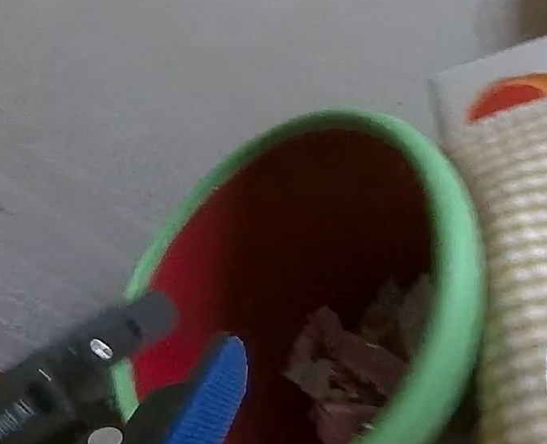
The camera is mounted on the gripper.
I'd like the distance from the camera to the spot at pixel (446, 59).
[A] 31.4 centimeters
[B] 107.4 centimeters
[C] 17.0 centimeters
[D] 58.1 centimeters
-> D
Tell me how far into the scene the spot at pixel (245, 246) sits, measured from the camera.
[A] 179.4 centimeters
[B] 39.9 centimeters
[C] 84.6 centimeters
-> B
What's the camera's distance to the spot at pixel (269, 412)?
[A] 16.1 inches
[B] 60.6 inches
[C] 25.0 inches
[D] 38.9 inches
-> A
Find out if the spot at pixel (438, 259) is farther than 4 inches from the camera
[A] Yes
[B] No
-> A
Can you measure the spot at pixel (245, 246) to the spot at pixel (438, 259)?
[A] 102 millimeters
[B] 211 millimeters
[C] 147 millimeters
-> B
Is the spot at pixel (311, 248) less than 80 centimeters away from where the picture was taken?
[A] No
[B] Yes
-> B
